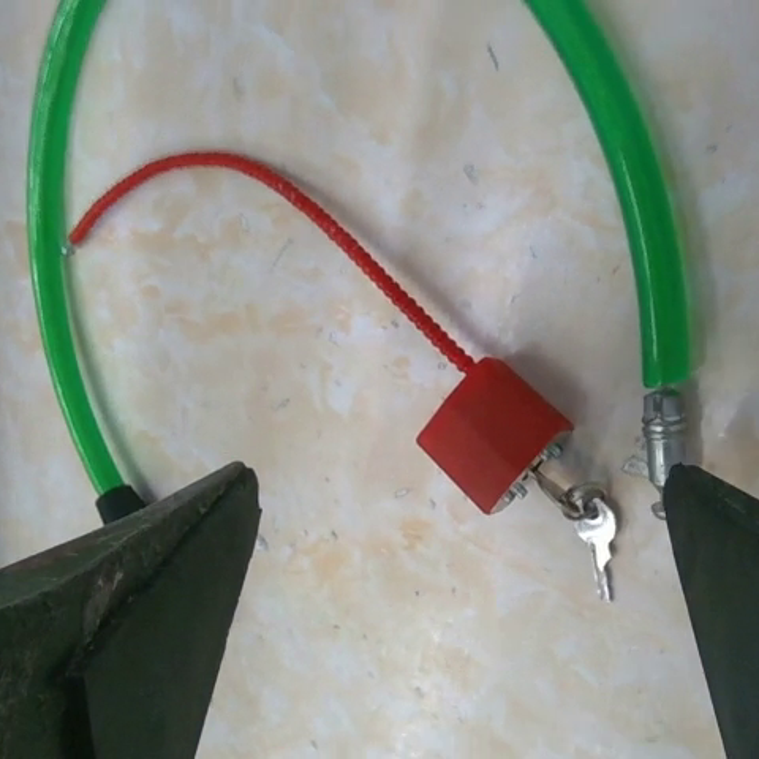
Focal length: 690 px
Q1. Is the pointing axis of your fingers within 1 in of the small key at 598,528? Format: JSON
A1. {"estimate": false}

